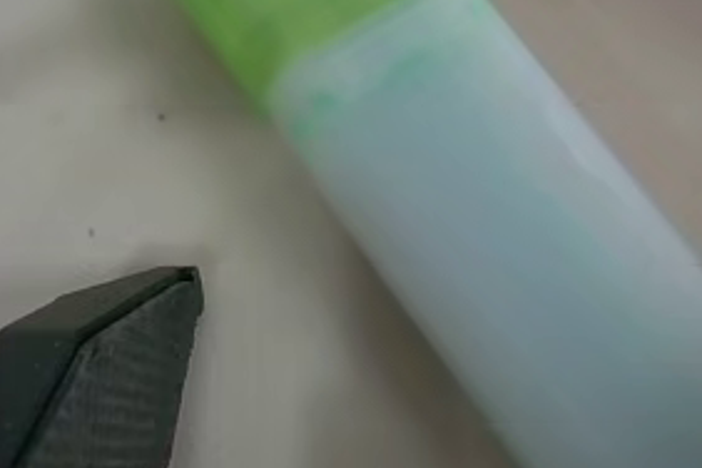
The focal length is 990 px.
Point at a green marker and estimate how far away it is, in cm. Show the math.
Position in the image: (524, 372)
Endpoints: (420, 329), (629, 176)
Apparent size = √((629 - 420)² + (329 - 176)²) = 259 px
Real size ≈ 2.5 cm
Distance from the camera = focal length × real size / apparent size = 990 × 2.5 / 259 = 9.6 cm
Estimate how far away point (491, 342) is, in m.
0.091
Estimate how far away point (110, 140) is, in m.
0.108
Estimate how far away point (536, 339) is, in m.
0.090
